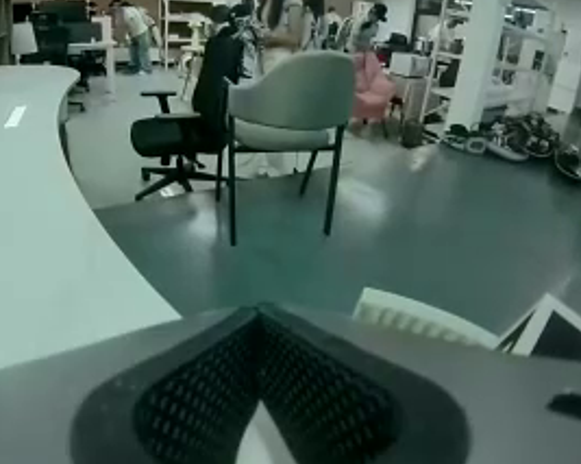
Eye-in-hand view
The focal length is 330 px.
Along the camera's viewing axis, the point at [473, 253] is 1.55m out.
Of the point at [27, 90] and the point at [81, 149], the lower depth value goes to the point at [27, 90].
By my estimate, the point at [131, 168] is 2.15m from the camera.
From where the picture was taken, the point at [138, 253] is about 1.24m away.
Relative to the camera, the point at [410, 72] sits at a depth of 3.50m.
The scene depth at the point at [155, 262] is 1.22m.
Going straight from the point at [27, 90] to the point at [410, 72] covers 3.98m.
